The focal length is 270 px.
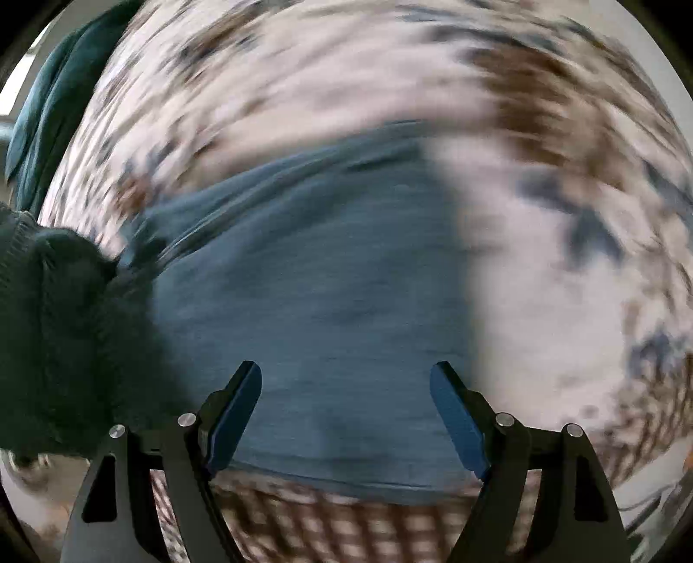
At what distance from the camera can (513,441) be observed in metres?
0.057

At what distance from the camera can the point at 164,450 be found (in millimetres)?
54

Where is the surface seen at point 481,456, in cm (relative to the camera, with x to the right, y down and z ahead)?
(4.0, 4.6, 5.9)

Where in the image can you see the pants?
(312, 294)

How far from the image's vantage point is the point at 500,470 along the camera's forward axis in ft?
0.158

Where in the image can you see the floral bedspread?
[541,281]

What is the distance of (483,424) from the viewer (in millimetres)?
68

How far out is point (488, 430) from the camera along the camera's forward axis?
0.213 feet

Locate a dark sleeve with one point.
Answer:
(52, 325)

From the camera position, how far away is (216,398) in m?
0.083

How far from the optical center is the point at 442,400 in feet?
0.316

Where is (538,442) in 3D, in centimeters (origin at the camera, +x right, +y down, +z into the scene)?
(6.2, 4.6, 5.8)

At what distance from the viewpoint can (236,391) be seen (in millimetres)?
91
